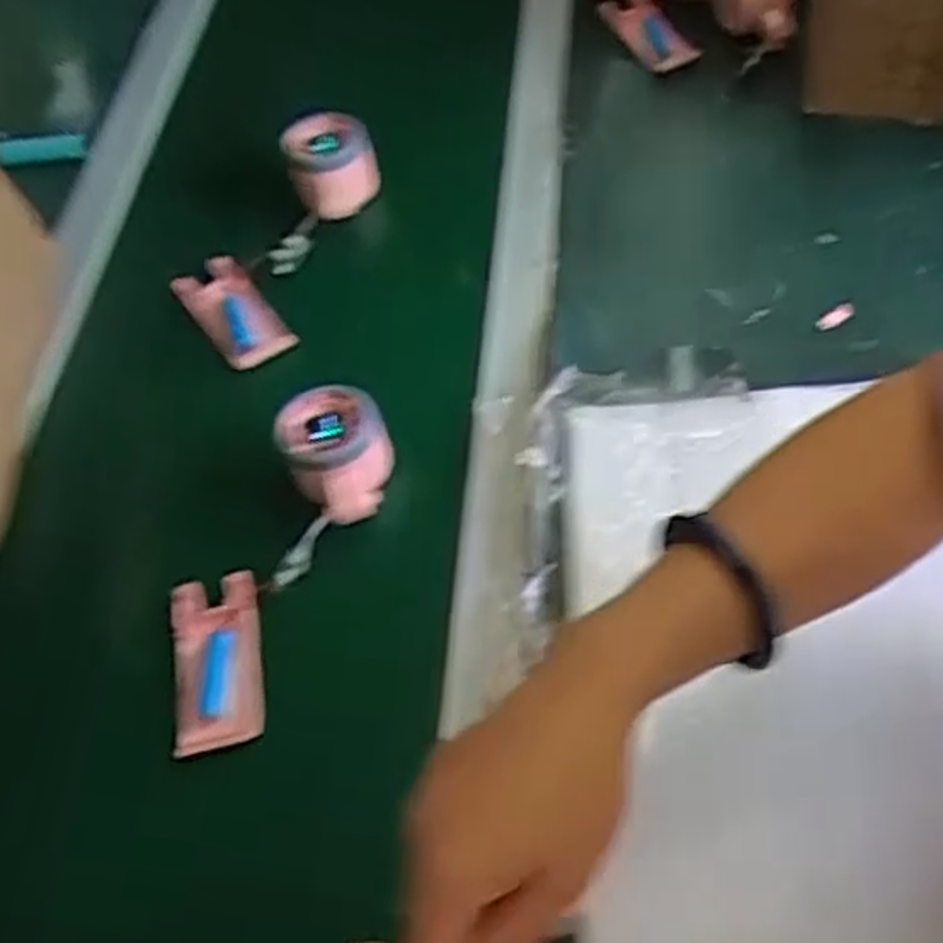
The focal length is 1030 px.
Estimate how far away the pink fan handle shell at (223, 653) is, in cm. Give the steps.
Opposite edges: (229, 573), (232, 747)
Physical span ≈ 10.0 cm
Apparent span = √((232 − 229)² + (747 − 573)²) = 174 px
Depth = focal length × physical span / apparent span = 1030 × 10.0 / 174 = 59.2 cm
